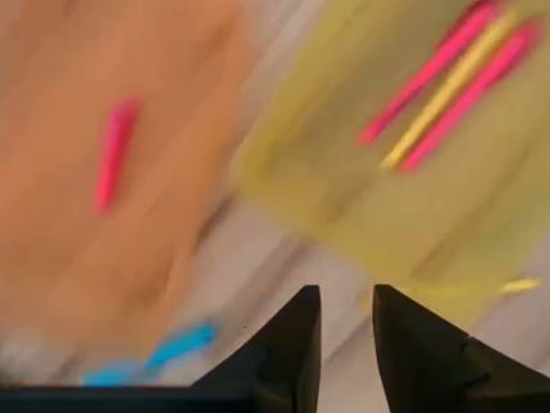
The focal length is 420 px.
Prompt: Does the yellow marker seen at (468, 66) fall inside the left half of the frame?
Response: no

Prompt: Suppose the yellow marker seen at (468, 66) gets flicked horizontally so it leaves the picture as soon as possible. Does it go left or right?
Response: right

